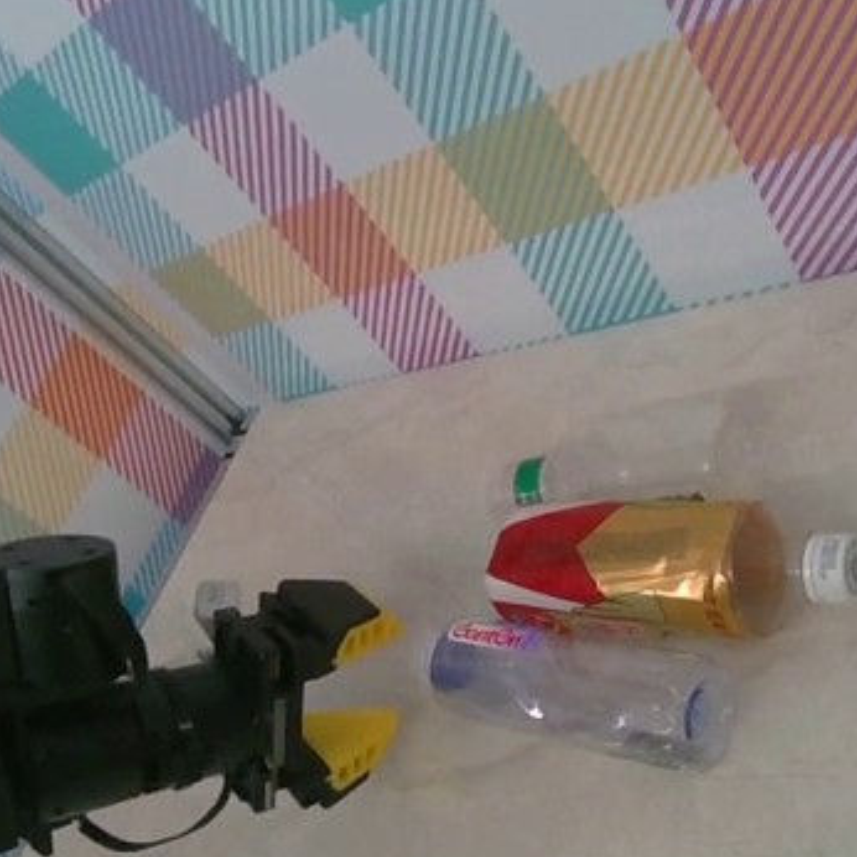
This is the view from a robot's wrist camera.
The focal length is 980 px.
Planning a pinch grasp on the bottle @ (x=615, y=699): how wide is it in cm? A rough figure will do. 5
Longest visible extent of the bottle @ (x=615, y=699) in cm? A rough figure will do. 16
what's the real distance the white cap @ (x=830, y=558) to the bottle @ (x=615, y=699)
Give it in cm. A rough figure will do. 11
Depth estimate for the bottle @ (x=615, y=699), please. Give it in cm. A rough figure will do. 45
